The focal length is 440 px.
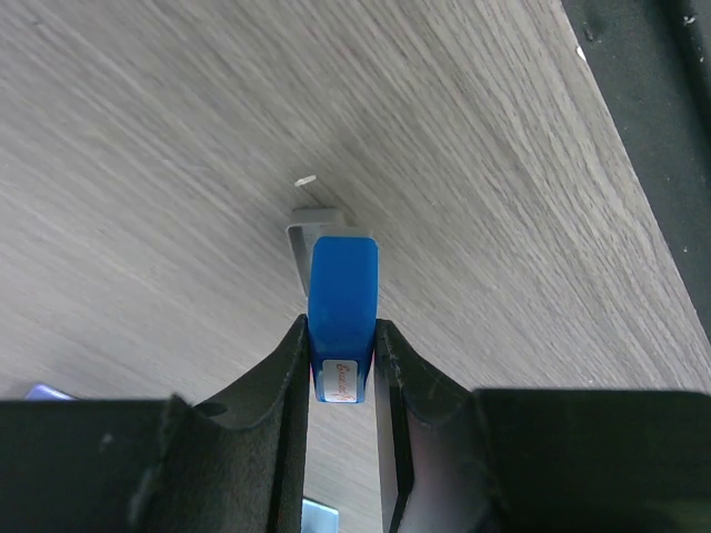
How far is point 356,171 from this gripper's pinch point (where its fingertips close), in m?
0.05

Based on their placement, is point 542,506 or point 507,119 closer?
point 542,506

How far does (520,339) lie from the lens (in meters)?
0.22

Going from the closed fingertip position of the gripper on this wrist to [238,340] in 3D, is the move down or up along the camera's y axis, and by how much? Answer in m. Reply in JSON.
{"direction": "down", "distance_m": 0.021}

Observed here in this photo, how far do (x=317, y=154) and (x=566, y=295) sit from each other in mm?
127

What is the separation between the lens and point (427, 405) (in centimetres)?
7.4

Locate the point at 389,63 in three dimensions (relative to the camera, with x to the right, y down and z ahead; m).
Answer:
(0.010, -0.062, 0.131)

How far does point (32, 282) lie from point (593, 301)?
271mm

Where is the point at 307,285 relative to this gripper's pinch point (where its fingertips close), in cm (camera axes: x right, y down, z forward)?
(-1.9, -1.0, 5.3)

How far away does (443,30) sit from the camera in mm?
123

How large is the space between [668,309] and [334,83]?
0.18 meters

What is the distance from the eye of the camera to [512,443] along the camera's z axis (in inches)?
1.47

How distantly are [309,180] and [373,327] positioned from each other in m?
0.07

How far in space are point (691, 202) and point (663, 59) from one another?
2.30 inches

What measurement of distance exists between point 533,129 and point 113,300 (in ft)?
0.68

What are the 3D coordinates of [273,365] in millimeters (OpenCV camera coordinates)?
(-19, 22, 98)

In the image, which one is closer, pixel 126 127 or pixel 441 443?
pixel 441 443

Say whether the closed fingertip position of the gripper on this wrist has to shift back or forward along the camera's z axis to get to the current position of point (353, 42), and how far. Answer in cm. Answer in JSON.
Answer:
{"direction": "back", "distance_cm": 2.2}

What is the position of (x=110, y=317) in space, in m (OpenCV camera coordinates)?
(-0.132, 0.026, 0.232)

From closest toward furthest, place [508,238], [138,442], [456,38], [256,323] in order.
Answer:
[138,442] → [456,38] → [508,238] → [256,323]

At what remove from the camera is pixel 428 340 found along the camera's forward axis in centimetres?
22.6

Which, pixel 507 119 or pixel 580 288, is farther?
pixel 580 288

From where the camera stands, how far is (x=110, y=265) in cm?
20.3

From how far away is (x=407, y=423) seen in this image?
0.08m

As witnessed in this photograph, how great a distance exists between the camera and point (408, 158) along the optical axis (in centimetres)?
15.3

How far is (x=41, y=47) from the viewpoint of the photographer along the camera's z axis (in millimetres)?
134

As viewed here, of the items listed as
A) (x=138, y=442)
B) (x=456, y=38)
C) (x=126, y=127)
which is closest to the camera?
(x=138, y=442)
